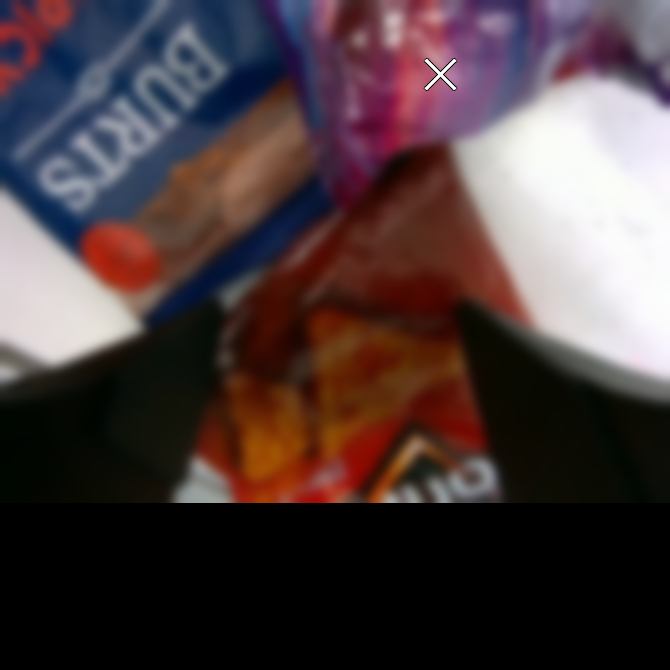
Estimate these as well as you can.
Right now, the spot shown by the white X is 8.4 centimetres from the gripper tips.
